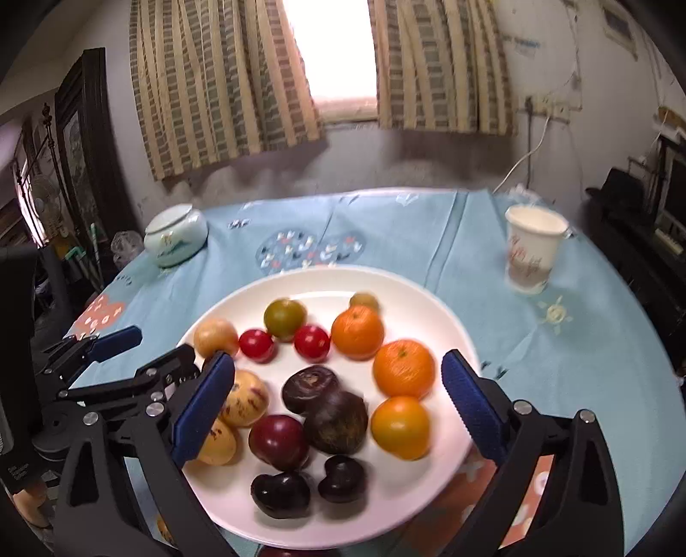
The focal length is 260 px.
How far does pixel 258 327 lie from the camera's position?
0.260 m

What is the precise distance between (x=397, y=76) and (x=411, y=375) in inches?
33.19

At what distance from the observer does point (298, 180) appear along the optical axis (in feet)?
3.287

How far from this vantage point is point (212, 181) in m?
1.056

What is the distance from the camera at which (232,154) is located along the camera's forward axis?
85.0cm

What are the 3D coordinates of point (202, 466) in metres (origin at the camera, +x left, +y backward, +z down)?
(0.100, -0.137, 0.136)

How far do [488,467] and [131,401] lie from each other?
21.0cm

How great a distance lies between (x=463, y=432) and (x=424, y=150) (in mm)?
933

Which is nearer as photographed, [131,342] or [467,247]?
[131,342]

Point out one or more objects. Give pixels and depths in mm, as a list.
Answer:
- green tomato (284, 318): 226 mm
- paper cup (532, 253): 211 mm
- lidded pale-green jar (176, 238): 403 mm
- white plate (429, 300): 221 mm

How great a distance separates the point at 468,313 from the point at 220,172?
1.145 meters

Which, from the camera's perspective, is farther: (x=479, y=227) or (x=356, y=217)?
(x=356, y=217)

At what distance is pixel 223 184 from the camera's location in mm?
1055

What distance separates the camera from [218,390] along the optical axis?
0.292 ft

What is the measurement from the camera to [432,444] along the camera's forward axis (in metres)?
0.140

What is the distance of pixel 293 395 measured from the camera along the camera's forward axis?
0.560ft

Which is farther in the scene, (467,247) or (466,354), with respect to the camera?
(467,247)

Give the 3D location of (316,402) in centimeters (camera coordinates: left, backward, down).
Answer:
(1.4, -14.9, 7.6)
